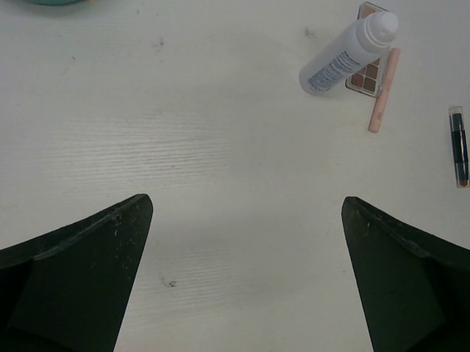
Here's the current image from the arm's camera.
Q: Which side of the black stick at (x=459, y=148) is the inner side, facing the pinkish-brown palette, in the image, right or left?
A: left
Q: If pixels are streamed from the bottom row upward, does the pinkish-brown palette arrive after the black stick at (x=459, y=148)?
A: yes
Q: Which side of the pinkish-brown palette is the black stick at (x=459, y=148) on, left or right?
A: right
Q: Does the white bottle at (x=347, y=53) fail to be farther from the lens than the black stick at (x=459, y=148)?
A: yes
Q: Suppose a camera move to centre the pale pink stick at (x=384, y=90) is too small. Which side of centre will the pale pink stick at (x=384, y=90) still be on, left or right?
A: right
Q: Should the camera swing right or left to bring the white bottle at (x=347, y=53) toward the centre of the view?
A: right
